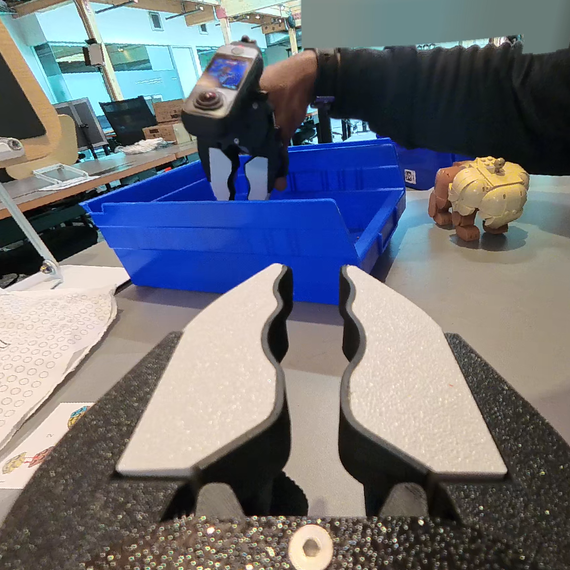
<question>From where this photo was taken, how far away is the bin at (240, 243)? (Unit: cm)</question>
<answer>33.2</answer>
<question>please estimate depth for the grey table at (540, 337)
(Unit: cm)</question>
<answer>24.2</answer>
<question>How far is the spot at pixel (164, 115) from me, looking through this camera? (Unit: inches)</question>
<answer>111.0</answer>
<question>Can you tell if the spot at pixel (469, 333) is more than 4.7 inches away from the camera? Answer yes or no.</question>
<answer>Yes.</answer>
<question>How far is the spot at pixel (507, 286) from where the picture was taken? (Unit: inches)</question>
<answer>12.1</answer>
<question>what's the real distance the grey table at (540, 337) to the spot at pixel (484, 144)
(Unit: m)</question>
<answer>0.235</answer>
